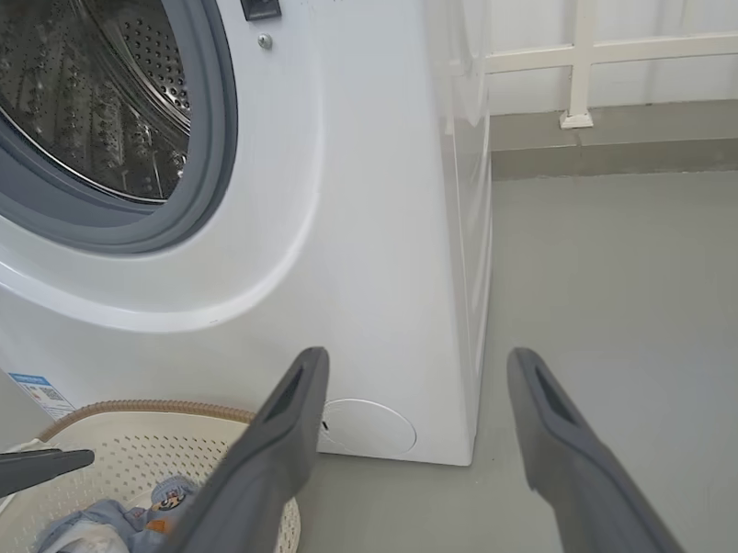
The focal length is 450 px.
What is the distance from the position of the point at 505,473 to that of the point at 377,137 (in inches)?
14.59

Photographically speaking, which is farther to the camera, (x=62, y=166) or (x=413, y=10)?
(x=62, y=166)

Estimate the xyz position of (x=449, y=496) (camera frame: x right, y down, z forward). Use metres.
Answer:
(0.081, 0.222, 0.450)

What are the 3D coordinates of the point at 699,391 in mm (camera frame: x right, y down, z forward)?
(372, 130, 481)

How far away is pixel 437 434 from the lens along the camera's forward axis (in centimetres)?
42.0

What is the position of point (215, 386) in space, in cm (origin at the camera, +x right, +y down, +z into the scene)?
(-15.2, 10.9, 46.3)

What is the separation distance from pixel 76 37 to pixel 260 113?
439 millimetres

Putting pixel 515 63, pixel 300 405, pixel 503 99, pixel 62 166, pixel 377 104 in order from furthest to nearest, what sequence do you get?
pixel 503 99, pixel 515 63, pixel 62 166, pixel 377 104, pixel 300 405

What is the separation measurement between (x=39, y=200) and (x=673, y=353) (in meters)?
0.69

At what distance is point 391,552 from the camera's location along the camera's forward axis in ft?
1.38

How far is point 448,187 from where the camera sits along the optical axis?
11.00 inches

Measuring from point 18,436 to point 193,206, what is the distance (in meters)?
0.55

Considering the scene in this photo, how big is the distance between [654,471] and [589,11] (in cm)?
81.0

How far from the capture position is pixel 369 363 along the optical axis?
382mm

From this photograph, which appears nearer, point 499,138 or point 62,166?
point 62,166

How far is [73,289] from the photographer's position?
44.9cm

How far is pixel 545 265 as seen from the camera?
0.72 meters

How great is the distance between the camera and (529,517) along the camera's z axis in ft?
1.37

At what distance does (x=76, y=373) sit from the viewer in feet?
1.70

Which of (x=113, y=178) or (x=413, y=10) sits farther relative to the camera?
(x=113, y=178)

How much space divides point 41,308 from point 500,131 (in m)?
0.88

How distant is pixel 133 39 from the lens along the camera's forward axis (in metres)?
0.60

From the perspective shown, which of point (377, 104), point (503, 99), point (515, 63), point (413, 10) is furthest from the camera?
point (503, 99)
